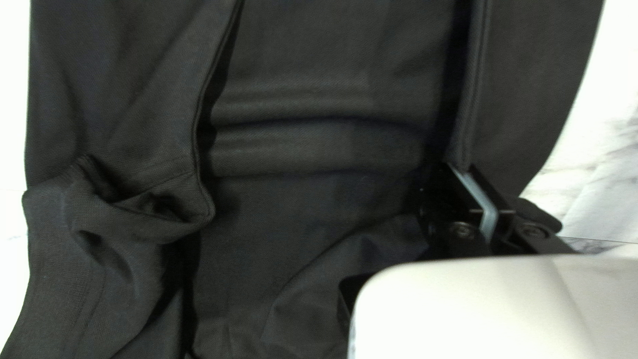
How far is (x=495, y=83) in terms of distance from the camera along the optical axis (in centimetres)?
18.8

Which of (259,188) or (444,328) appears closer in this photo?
(444,328)

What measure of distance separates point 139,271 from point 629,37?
1.022 feet

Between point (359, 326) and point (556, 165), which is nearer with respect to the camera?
point (359, 326)

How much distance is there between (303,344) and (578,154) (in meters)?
0.239

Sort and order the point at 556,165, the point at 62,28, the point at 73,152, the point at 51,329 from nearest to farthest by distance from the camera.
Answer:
the point at 62,28 → the point at 73,152 → the point at 51,329 → the point at 556,165

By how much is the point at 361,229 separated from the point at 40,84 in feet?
0.610

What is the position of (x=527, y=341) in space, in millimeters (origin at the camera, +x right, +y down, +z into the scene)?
(39, 29, 62)

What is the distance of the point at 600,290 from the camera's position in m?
0.072

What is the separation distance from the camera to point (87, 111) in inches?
6.21

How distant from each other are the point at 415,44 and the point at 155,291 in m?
0.186

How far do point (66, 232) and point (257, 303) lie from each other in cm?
12.6

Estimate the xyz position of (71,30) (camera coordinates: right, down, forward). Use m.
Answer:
(-0.097, -0.062, 0.142)

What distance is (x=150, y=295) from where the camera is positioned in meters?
0.181

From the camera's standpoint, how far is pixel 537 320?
0.217 ft

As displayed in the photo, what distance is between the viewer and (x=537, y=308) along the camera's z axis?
6.8 cm

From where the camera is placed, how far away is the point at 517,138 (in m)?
0.202

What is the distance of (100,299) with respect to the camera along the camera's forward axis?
19.2cm

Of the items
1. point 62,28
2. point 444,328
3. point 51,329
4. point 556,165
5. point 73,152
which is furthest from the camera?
point 556,165

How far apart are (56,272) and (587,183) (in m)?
0.359

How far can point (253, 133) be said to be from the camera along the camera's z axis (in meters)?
0.186

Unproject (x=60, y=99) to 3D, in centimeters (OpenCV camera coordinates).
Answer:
(-10.8, -3.6, 15.3)

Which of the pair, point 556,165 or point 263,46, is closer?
point 263,46
